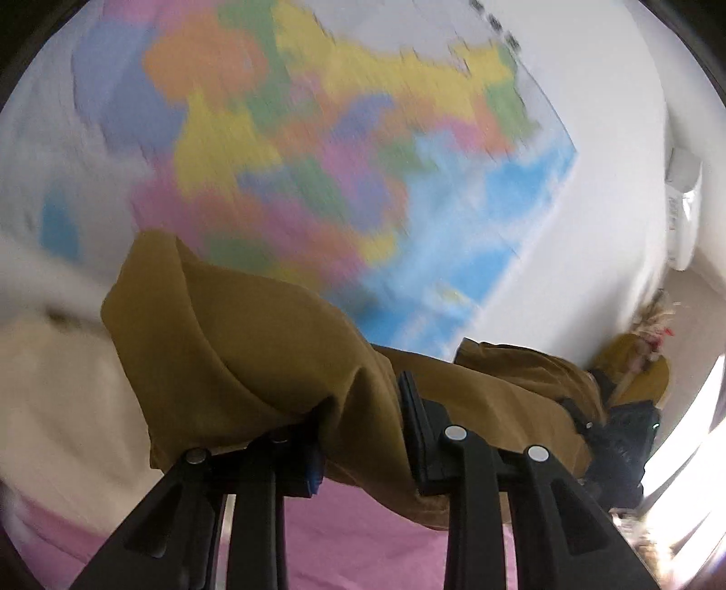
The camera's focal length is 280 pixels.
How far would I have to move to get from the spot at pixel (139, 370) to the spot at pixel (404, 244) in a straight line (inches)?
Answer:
15.1 in
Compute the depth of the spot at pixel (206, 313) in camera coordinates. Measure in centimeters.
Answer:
9.6 cm
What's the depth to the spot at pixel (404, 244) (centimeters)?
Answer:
41.3 cm
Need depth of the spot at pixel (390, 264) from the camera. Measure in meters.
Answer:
0.423 m
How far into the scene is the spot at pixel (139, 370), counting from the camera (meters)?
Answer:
0.079 m
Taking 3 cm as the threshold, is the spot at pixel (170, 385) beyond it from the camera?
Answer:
Yes
